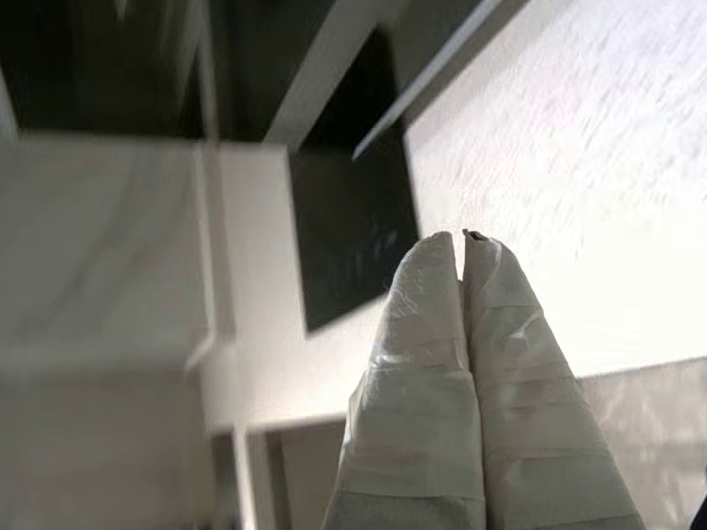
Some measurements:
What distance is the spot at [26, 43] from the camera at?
about 13 in
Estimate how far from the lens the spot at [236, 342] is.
about 47 in
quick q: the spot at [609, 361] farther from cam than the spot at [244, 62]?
no
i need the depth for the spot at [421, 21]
about 13 in
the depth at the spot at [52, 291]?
about 45 in
